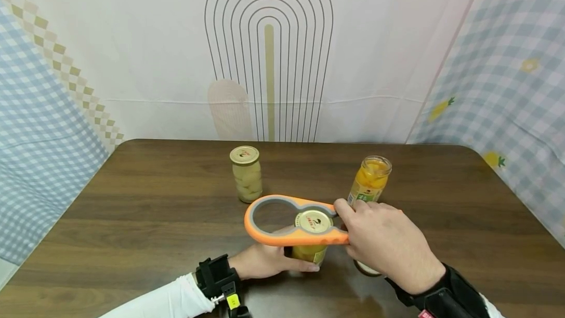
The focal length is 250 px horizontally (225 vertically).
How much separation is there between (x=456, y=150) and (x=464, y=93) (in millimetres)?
171

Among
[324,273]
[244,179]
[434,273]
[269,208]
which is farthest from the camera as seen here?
[269,208]

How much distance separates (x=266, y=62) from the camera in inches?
20.87

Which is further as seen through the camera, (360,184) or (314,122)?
(314,122)

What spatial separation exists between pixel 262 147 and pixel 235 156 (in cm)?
24.9

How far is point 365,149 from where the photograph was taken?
0.707m

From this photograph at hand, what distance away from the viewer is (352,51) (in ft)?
1.724

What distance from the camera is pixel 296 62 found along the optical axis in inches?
21.01

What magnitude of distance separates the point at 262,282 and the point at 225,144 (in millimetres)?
422

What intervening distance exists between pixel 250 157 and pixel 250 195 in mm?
117

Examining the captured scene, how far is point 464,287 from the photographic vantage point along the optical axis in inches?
10.49

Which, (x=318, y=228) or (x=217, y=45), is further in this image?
(x=217, y=45)

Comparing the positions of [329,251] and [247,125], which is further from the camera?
[247,125]

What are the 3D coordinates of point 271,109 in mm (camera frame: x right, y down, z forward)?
(-28, -137, 627)

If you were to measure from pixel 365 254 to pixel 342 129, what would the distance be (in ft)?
1.491

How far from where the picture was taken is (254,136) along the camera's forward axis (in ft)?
2.295

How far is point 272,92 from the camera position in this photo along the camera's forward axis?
58.6 centimetres

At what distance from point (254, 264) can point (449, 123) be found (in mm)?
670

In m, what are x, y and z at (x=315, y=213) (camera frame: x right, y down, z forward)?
(0.048, 0.089, 0.362)

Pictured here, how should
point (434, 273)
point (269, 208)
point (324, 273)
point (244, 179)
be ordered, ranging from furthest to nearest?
point (269, 208) → point (244, 179) → point (324, 273) → point (434, 273)

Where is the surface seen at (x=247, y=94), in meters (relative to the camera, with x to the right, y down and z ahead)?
(-0.084, -0.170, 0.590)

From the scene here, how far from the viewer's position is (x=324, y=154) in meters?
0.680

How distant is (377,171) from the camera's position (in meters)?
0.456
